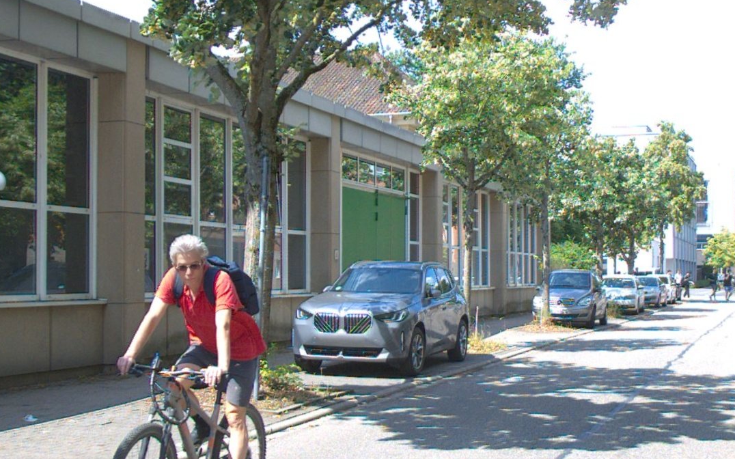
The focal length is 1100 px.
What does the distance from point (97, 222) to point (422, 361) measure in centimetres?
513

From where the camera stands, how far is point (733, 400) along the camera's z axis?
13197mm

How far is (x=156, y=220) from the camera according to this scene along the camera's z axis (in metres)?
17.5

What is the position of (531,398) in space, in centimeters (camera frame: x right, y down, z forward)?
(202, 200, 1354)

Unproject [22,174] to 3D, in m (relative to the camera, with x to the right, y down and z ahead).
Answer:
(-5.33, -0.81, 17.40)

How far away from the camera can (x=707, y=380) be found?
15484mm

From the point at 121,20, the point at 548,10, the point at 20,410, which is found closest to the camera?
the point at 20,410

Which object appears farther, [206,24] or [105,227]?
[105,227]

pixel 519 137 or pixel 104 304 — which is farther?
pixel 519 137

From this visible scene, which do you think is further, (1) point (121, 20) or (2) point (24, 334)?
(1) point (121, 20)

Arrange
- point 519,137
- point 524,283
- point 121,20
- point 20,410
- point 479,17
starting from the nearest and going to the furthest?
point 20,410 < point 479,17 < point 121,20 < point 519,137 < point 524,283

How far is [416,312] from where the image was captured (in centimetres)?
1646

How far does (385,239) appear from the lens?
27.7m

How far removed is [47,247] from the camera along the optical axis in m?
14.9

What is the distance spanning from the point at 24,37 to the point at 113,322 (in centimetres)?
409

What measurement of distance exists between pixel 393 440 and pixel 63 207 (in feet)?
28.1

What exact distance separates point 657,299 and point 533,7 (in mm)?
37502

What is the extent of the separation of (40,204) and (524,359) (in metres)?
9.05

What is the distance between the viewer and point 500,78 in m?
20.9

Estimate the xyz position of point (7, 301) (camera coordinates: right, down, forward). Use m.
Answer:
(-4.58, 0.88, 14.28)

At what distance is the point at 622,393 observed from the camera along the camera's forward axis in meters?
13.9

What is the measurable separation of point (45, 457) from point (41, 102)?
6.90 m

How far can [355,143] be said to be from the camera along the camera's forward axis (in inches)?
958
